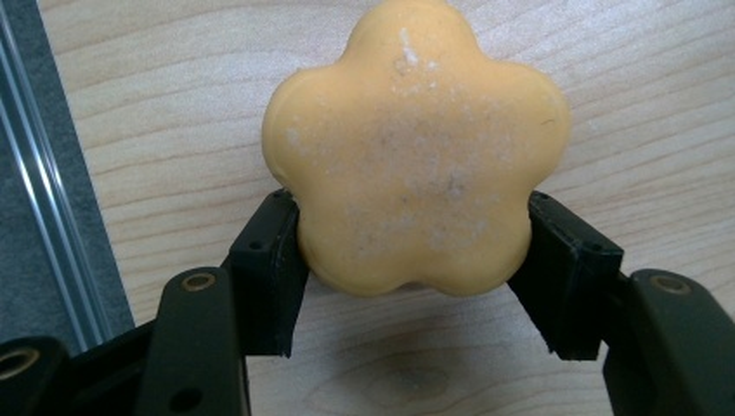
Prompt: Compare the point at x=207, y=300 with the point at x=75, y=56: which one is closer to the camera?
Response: The point at x=207, y=300

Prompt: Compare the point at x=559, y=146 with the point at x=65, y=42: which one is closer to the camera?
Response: The point at x=559, y=146

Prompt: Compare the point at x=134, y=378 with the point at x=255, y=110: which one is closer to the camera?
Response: The point at x=134, y=378

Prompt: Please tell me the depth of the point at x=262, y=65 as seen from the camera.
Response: 103 mm

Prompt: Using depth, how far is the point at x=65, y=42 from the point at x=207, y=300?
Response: 94 mm

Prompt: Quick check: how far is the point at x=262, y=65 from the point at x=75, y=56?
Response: 54 mm

